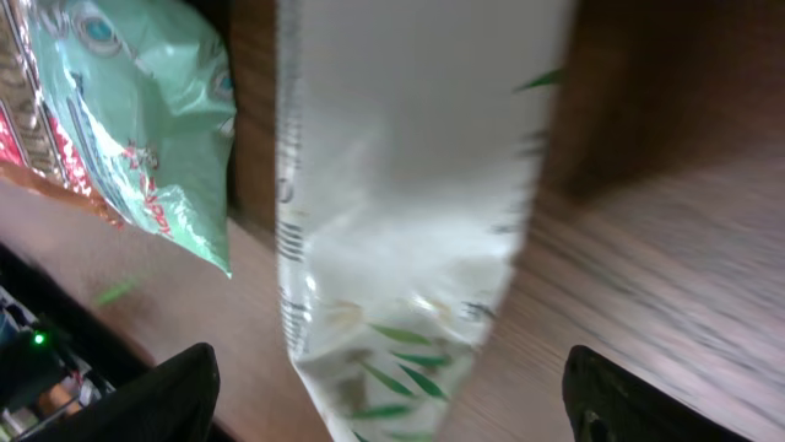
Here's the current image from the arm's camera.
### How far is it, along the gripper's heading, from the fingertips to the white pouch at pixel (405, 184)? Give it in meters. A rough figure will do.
0.05 meters

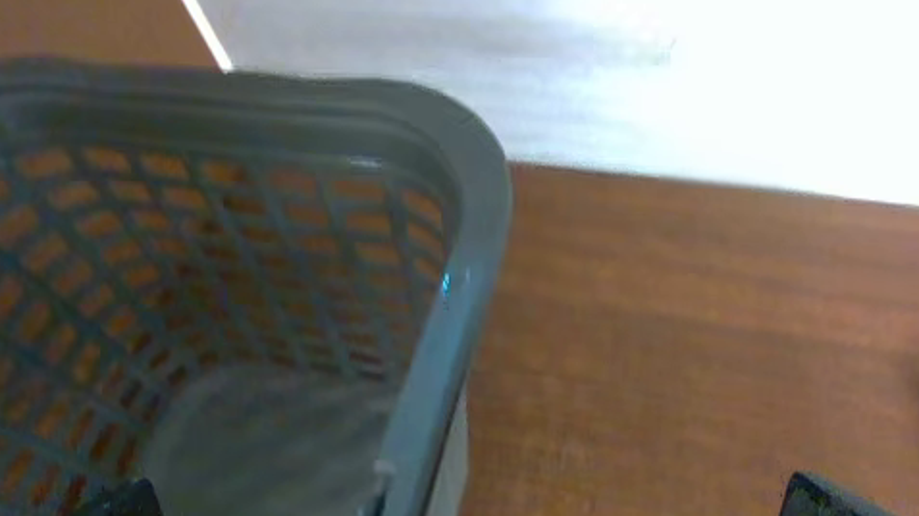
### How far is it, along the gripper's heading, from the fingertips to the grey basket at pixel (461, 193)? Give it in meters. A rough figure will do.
0.14 meters

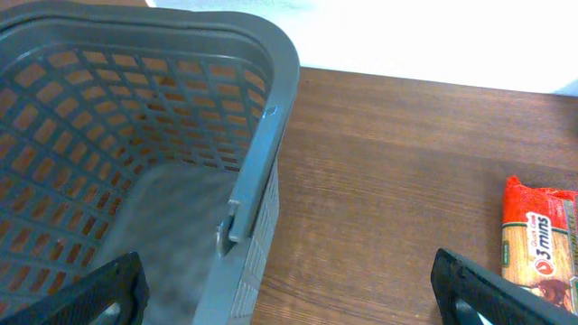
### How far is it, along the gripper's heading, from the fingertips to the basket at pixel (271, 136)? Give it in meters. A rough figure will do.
0.10 meters

